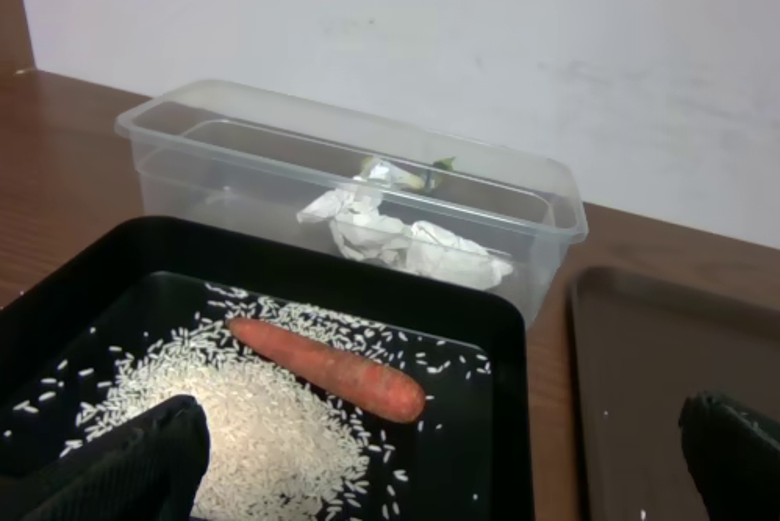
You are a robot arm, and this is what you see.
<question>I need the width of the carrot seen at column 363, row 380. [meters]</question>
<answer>Just about 0.022 m.</answer>
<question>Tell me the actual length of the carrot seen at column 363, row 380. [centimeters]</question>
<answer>I'd say 12.7 cm.</answer>
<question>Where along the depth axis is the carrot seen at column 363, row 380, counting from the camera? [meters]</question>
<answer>Close to 0.282 m.</answer>
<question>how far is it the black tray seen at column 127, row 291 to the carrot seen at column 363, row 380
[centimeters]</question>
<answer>Around 17.8 cm, point to point.</answer>
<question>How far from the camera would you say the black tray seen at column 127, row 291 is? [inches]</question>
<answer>About 13.2 in.</answer>
